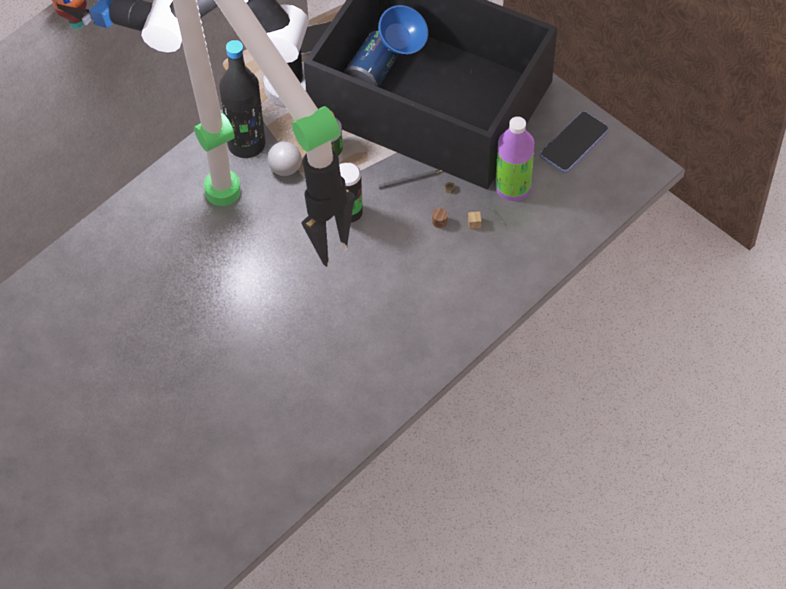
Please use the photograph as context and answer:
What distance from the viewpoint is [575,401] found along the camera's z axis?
433.2 cm

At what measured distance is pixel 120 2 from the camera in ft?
12.392

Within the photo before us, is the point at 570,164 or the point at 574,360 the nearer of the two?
the point at 570,164

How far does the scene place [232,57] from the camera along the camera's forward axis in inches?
143.66

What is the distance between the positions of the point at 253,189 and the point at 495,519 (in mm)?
910

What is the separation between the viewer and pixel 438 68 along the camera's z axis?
399.0 cm

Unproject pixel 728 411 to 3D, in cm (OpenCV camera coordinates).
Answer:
(73.8, 25.7, 431.5)

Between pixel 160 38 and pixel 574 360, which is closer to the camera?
pixel 160 38

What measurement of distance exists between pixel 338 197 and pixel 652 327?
1416 millimetres

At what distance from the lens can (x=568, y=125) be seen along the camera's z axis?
3906 mm

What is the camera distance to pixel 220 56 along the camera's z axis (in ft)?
14.696

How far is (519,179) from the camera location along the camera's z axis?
375.9cm

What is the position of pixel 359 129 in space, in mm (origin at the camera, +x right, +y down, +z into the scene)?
(-66, -326, 3884)

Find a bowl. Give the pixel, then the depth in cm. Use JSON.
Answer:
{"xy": [403, 30], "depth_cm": 395.1}

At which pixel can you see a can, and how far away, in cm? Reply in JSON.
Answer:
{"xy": [371, 60], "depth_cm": 391.0}

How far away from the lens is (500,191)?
3.812 metres

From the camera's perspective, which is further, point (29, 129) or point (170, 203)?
point (29, 129)

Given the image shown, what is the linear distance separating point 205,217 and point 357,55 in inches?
17.94

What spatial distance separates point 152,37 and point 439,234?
2.175 feet
